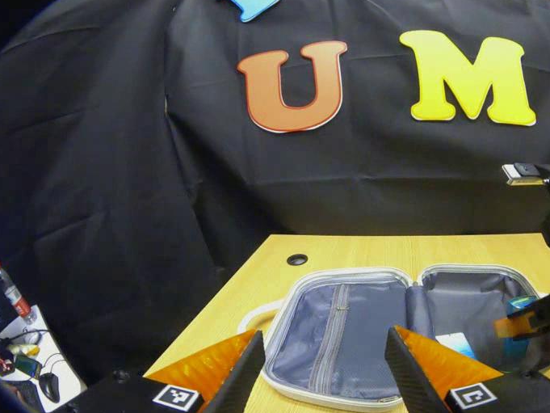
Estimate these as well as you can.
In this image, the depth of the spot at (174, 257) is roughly 790 mm.
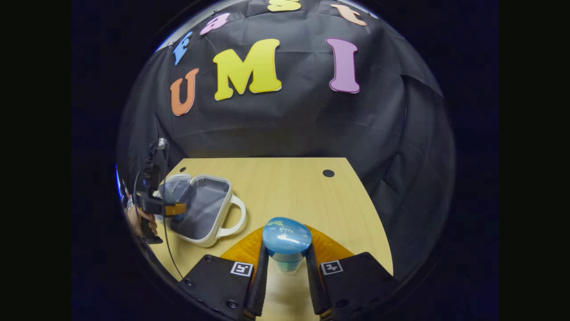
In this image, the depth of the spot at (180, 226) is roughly 330 mm.
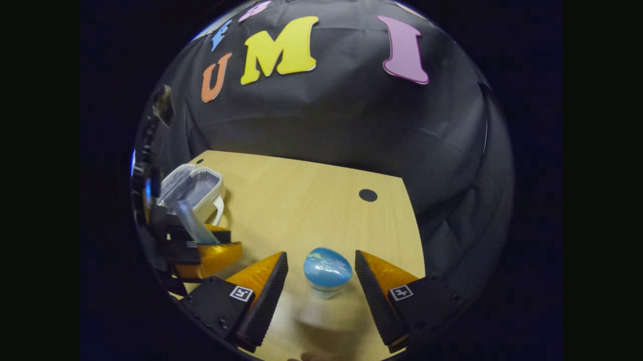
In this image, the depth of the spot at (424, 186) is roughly 519 mm.
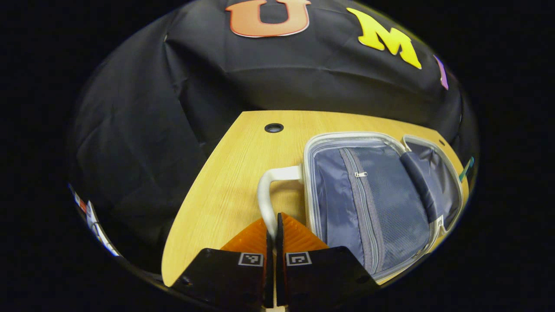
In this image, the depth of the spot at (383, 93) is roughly 350 mm.
